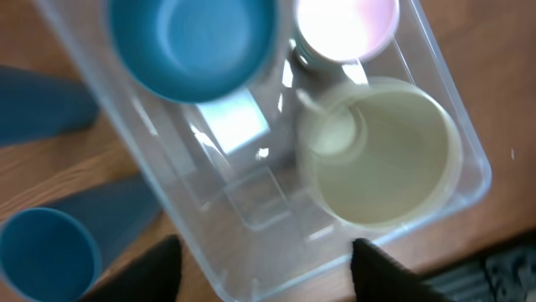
The side of the image the outer blue cup at (64, 238) must move toward to reach the inner blue cup at (194, 45) is the right.
Considering only the image's vertical axis, the way the inner blue cup at (194, 45) lies from the outer blue cup at (64, 238) is up.
